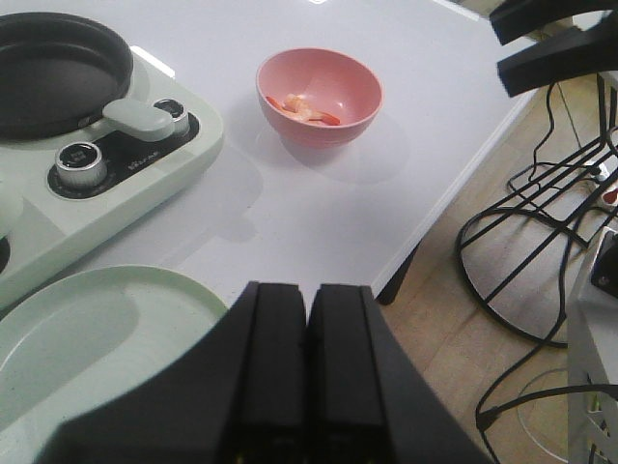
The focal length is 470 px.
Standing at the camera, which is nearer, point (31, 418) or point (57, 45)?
point (31, 418)

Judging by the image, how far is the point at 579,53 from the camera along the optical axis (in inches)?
10.10

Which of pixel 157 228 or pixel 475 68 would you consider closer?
pixel 157 228

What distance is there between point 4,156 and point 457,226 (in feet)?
4.784

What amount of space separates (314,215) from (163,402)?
396mm

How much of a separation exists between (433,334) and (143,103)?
1170mm

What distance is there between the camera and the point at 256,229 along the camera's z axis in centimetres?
44.3

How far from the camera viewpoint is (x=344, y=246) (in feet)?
1.460

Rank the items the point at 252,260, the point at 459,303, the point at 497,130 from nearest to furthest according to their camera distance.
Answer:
the point at 252,260
the point at 497,130
the point at 459,303

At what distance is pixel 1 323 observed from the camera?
330 millimetres

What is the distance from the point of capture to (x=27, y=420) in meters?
0.313

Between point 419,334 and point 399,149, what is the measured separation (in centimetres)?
93.1

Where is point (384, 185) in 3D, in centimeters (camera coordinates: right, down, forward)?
(8.0, -2.7, 50.4)

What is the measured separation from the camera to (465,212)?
1.673 m

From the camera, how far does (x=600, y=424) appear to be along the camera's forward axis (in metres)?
0.427

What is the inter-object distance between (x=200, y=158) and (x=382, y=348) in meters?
0.351

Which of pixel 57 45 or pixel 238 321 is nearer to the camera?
pixel 238 321

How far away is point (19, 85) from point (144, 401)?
0.460 meters

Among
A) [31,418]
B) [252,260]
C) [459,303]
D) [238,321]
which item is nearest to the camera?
[238,321]

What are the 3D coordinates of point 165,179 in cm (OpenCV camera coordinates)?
(-11.9, -2.6, 39.1)

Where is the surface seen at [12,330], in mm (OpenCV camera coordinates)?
(-210, 84, 336)

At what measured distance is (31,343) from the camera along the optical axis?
0.342m

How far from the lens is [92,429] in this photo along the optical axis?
0.205ft
